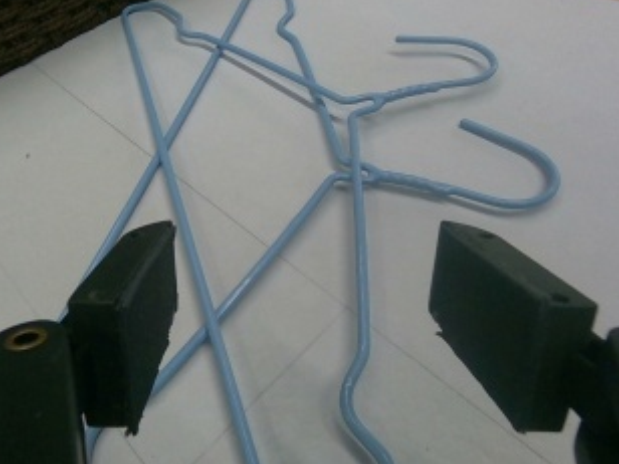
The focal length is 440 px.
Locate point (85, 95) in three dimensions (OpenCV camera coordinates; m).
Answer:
(-0.145, -0.088, 0.267)

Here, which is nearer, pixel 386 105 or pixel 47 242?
pixel 47 242

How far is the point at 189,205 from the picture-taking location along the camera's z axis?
0.21m

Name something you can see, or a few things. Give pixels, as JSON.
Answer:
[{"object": "crossed hanger wires", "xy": [360, 215]}]

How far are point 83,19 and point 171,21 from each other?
2.56 inches

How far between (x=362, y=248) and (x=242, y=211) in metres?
0.06

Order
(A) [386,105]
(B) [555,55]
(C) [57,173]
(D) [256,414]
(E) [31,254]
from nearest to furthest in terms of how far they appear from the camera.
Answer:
(D) [256,414] → (E) [31,254] → (C) [57,173] → (A) [386,105] → (B) [555,55]

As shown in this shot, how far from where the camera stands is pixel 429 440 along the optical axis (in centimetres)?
14.8

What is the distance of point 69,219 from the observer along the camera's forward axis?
0.21 metres

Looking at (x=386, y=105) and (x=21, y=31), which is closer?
(x=386, y=105)

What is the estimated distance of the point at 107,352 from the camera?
0.07 m

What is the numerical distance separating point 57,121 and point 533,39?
0.989 ft

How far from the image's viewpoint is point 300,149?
0.23 m

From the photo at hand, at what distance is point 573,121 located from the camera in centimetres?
24.1

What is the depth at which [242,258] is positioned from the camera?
0.19m

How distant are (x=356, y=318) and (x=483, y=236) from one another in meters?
0.09

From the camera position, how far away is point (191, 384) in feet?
0.52

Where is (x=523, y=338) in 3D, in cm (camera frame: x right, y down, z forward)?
(3.6, 1.8, 7.7)
